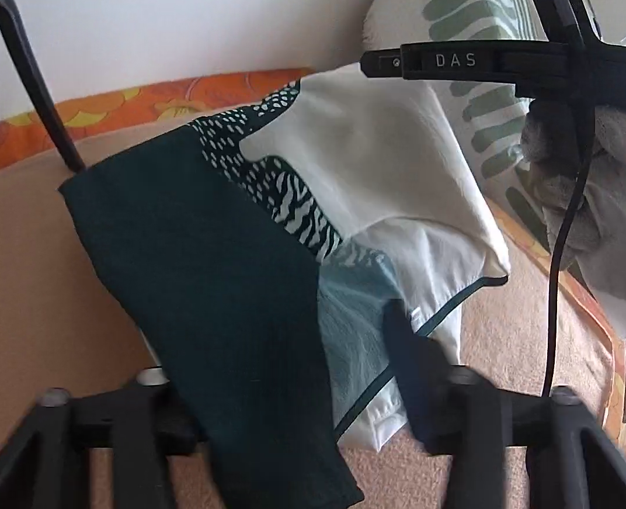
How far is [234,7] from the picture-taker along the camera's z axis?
351 millimetres

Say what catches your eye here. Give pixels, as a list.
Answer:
- small garment (223,271)

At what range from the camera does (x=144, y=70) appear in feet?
1.088

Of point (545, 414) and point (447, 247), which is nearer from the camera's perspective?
point (545, 414)

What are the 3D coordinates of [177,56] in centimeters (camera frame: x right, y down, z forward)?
(-15.9, -22.6, 35.1)

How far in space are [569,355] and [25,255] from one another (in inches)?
17.69

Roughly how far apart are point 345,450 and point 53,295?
182 millimetres

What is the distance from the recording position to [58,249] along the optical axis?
18.6 centimetres

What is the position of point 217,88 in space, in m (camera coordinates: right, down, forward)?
(-0.116, -0.198, 0.390)

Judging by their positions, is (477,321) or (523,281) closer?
(477,321)

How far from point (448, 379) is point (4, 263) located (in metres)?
0.239

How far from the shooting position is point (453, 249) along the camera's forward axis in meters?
0.176

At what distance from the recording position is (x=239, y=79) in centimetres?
42.5

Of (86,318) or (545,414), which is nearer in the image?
(545,414)

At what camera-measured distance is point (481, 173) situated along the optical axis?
496 mm

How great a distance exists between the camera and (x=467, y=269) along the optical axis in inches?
6.92

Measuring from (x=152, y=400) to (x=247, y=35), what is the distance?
46.0 cm

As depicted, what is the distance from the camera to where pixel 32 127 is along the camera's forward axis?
0.241 m
